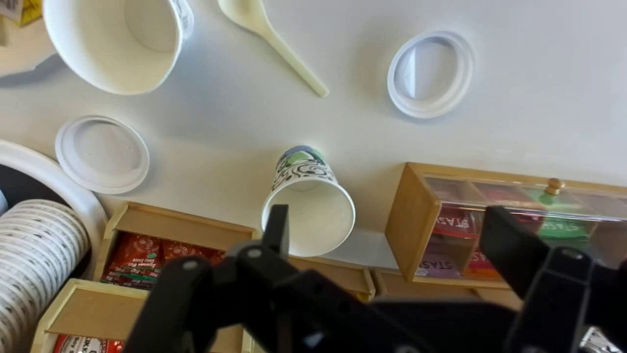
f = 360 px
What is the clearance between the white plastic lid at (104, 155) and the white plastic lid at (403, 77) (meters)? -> 0.273
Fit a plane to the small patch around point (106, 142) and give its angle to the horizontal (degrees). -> 2
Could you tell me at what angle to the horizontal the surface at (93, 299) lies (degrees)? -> 84
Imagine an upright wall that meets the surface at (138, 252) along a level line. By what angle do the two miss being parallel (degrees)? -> 27
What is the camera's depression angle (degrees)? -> 61
